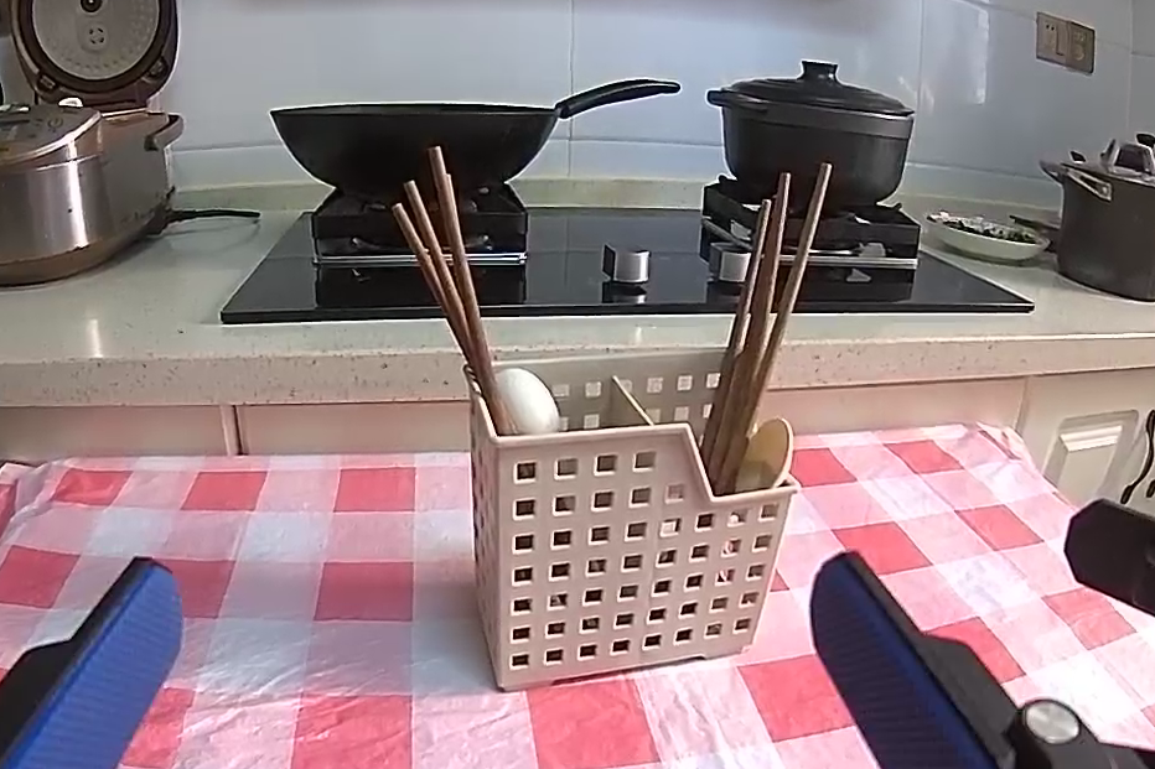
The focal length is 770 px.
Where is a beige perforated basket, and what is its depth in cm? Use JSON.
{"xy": [612, 561], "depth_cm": 33.7}
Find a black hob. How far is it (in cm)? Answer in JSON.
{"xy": [289, 287], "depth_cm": 66.8}
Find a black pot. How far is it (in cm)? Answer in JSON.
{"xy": [785, 125], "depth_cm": 75.5}
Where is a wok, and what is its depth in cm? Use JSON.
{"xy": [364, 152], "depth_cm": 71.4}
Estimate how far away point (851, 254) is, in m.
0.797
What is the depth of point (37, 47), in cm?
88.4
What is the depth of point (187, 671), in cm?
36.1
